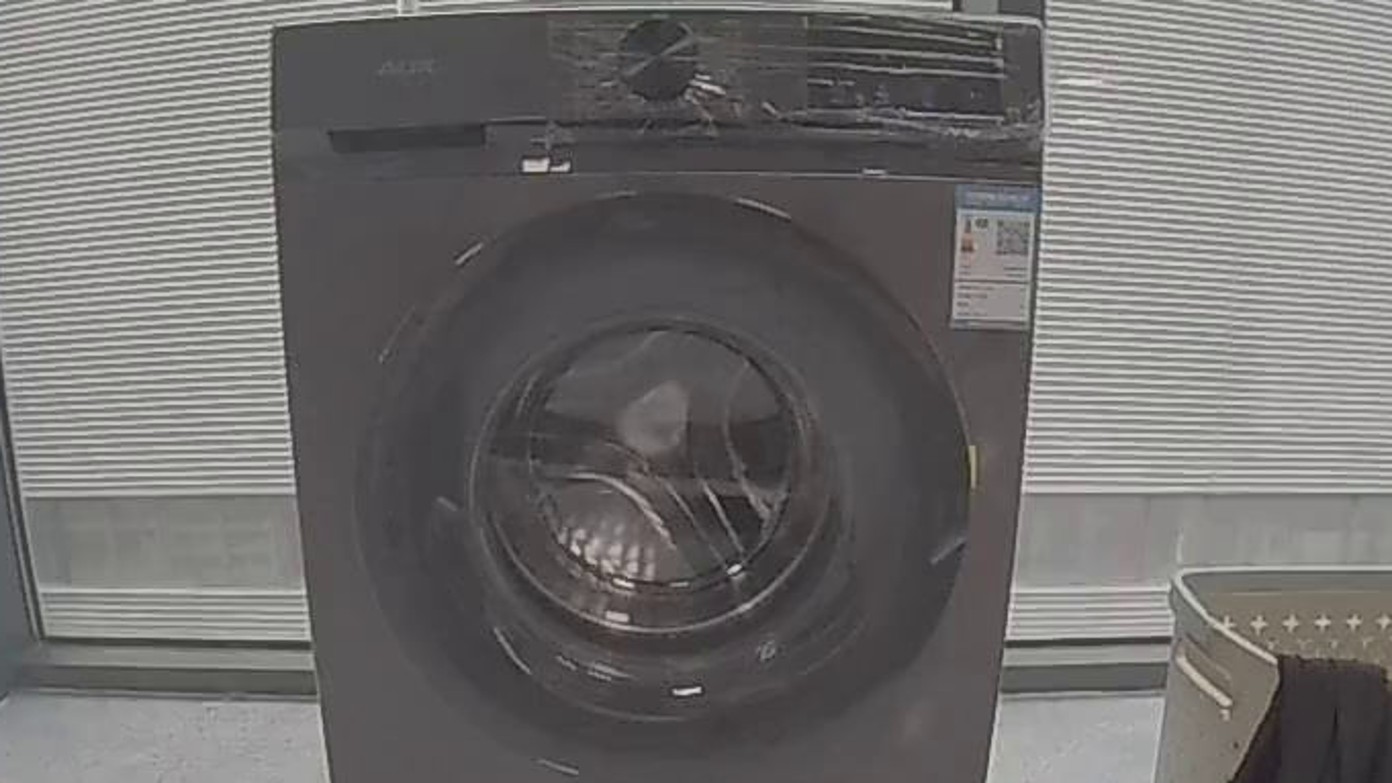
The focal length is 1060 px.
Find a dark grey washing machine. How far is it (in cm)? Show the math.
Pixel: (661, 309)
Edges: (297, 484), (1018, 484)
Apparent span = 1018 - 297 = 721 px
Actual span ~ 57.9 cm
Depth = focal length * actual span / apparent span = 1060 * 57.9 / 721 = 85.1 cm
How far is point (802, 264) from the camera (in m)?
0.775
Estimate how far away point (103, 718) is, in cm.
146.9
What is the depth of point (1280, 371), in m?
1.451
